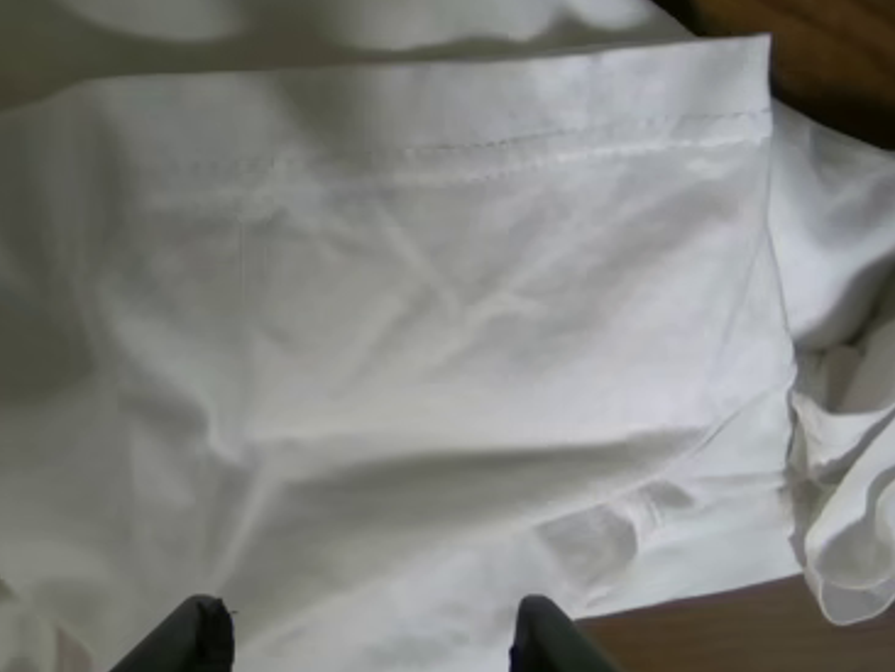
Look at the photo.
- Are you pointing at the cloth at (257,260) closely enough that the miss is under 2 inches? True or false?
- true
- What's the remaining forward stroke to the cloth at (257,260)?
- 7.3 centimeters
